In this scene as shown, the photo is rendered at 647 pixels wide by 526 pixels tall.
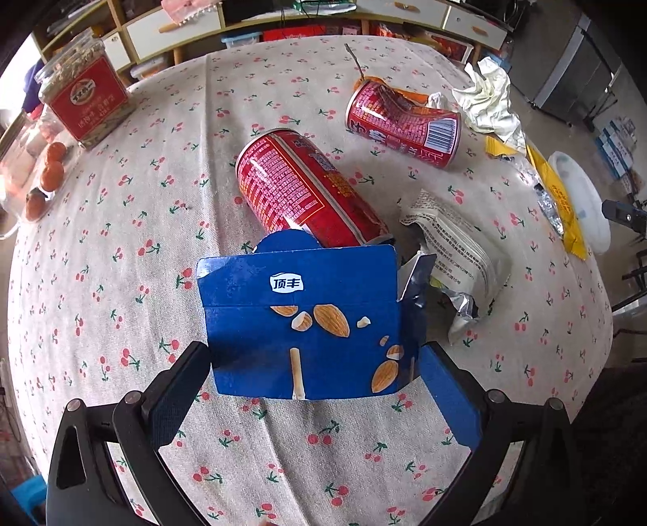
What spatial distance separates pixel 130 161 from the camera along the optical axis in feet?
0.545

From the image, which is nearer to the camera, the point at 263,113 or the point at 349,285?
the point at 349,285

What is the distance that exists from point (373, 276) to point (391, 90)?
159mm

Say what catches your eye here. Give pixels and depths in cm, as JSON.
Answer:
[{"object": "glossy red can", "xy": [301, 190], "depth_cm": 10.3}, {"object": "dented red can", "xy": [404, 124], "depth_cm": 14.0}, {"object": "cherry-print tablecloth", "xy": [121, 243], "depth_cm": 14.3}, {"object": "flat blue cardboard almond-snack box", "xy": [303, 320], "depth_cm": 9.4}]

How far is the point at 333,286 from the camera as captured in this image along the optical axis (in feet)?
0.300

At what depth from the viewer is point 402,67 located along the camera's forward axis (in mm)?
223

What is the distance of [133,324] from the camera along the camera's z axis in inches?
4.98

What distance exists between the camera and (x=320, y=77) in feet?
0.678

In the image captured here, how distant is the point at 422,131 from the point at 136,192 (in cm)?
22.1

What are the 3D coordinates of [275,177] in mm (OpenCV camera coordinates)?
(-19, -44, 107)

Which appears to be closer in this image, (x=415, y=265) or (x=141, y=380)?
(x=415, y=265)

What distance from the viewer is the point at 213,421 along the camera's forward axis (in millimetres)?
112

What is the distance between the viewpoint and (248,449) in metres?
0.108

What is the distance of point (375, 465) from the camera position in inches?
4.23

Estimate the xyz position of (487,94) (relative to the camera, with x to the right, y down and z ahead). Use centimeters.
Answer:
(17.0, -17.7, 15.2)

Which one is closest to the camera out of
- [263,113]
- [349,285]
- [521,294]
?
[349,285]

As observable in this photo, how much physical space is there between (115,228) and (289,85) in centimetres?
21.2

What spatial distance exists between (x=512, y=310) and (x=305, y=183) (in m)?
0.164
